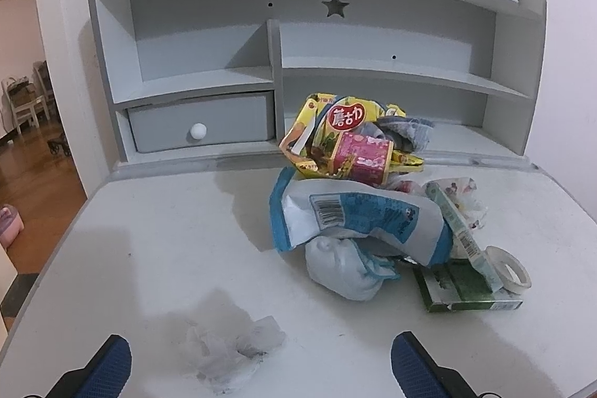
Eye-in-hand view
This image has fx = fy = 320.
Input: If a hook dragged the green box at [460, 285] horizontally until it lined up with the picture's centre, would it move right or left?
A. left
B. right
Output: A.
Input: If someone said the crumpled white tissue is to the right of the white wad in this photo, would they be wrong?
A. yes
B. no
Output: A.
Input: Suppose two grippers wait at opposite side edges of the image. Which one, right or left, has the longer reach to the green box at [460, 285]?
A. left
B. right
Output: A.
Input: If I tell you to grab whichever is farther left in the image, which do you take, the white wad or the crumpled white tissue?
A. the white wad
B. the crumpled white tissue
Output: B.
